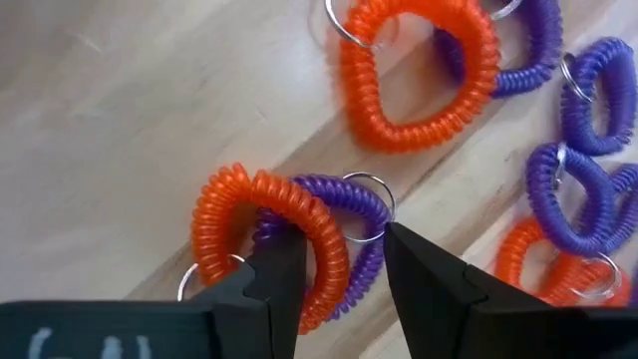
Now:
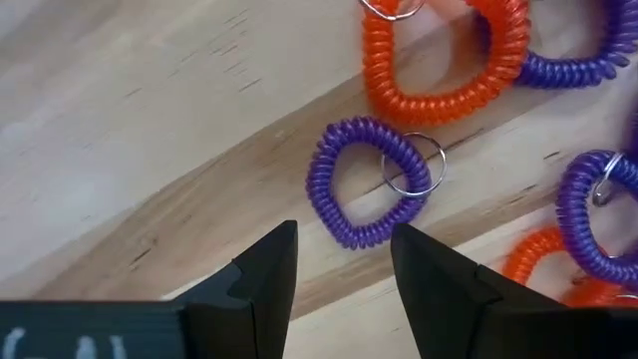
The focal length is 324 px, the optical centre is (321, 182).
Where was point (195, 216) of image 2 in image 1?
hidden
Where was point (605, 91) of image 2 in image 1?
[539, 91]
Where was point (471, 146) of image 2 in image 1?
[450, 162]
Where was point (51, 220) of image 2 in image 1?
out of view
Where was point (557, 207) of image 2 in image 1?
[531, 201]
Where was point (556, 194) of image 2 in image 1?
[525, 190]
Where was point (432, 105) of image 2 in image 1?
[424, 129]
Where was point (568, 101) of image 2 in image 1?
[515, 105]
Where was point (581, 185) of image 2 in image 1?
[545, 177]
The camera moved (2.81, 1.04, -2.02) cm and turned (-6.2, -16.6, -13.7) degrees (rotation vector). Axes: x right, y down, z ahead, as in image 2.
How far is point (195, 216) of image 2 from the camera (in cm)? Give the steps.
Match in image 1: hidden, so can't triangulate
Estimated depth ≈ 13.2 cm
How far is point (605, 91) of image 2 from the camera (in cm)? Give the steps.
Match in image 1: (539, 91)
Lens distortion: small
Corrected for the turn = (539, 91) rotated by (6.2, 16.6, 13.7) degrees = (756, 104)
Parallax in x = 756 − 605 = 151 px
Pixels from centre = 756 − 321 = 435 px
Depth = (focal length × move right − pixels from centre × move ahead) / parallax = (324 × 2.81 − 435 × (-2.02)) / 151 = (910.44 − (-878.7)) / 151 = 1789.14 / 151 = 11.8 cm
